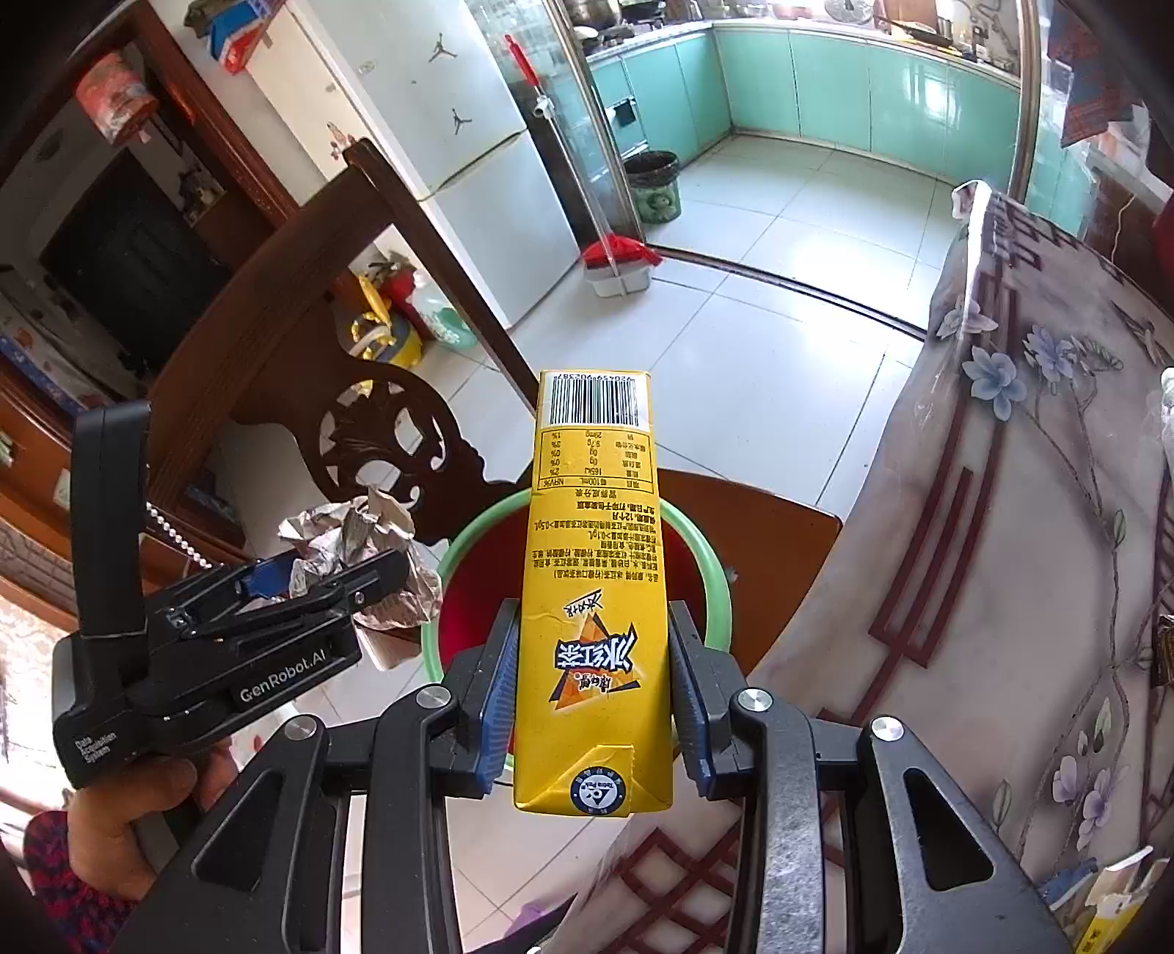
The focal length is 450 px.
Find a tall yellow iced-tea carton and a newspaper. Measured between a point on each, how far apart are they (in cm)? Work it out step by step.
Tall yellow iced-tea carton: pixel (593, 580), depth ≈ 11.0 cm
Newspaper: pixel (353, 544), depth ≈ 18.6 cm
Difference in the image plane ≈ 10.8 cm
Depth difference = 18.6 - 11.0 = 7.6 cm
Distance = √(difference in the image plane² + depth difference²) = √(10.8² + 7.6²) = 13.2 cm
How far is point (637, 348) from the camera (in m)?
1.331
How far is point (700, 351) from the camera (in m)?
1.253
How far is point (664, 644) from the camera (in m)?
0.103
